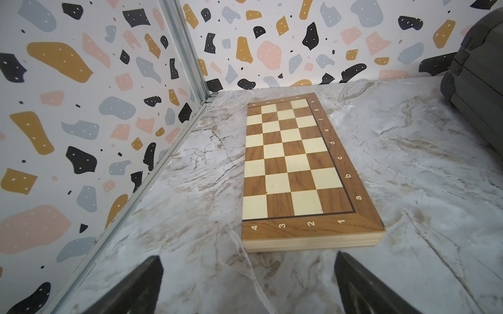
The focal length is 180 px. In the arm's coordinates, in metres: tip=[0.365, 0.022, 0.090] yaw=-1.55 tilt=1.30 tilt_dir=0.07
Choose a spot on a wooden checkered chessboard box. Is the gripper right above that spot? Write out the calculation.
Wooden checkered chessboard box: at (294, 163)
Spot straight below the gripper: (264, 302)
Offset right in the image ≈ 0.046 m
Offset up in the image ≈ 0.119 m
Image right, in the arm's axes = (cos(yaw), sin(yaw)) = (cos(-1.55), sin(-1.55)) = (0.021, -1.000)
Image up, in the arm's axes = (-sin(yaw), cos(yaw)) = (1.000, 0.021)
Move = offset right · image right + offset up · image up = 0.046 · (0.021, -1.000) + 0.119 · (1.000, 0.021) = (0.120, -0.044) m
New position = tip + move = (0.365, 0.022) + (0.120, -0.044) = (0.485, -0.022) m
Distance to move = √(0.120² + (-0.044)²) = 0.128 m
Lined up (within 0.02 m)? 0.128 ≥ 0.02, so no
